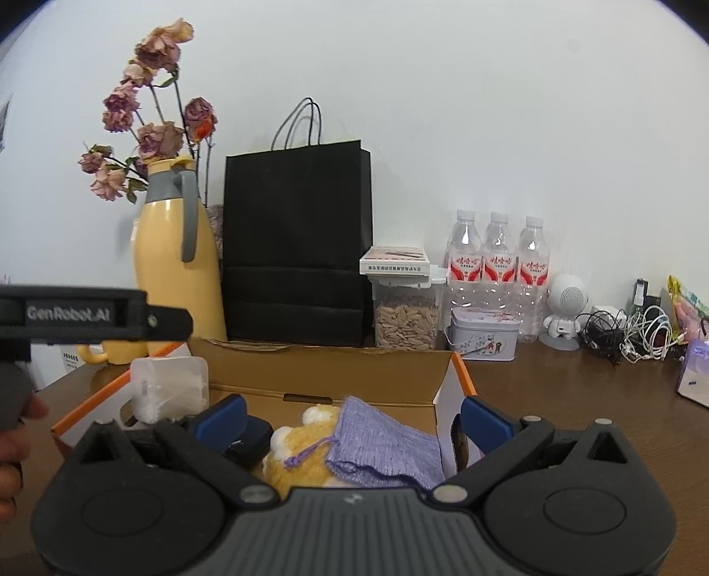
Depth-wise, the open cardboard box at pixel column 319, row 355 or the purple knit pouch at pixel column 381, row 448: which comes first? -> the purple knit pouch
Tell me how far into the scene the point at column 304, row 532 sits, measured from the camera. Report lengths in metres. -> 0.045 metres
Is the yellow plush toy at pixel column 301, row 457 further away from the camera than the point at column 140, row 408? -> no
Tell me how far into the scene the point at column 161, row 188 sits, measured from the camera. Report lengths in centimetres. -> 39.6 centimetres
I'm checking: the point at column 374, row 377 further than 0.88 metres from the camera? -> no
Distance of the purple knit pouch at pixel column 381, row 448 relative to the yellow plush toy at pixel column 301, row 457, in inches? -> 1.9 inches
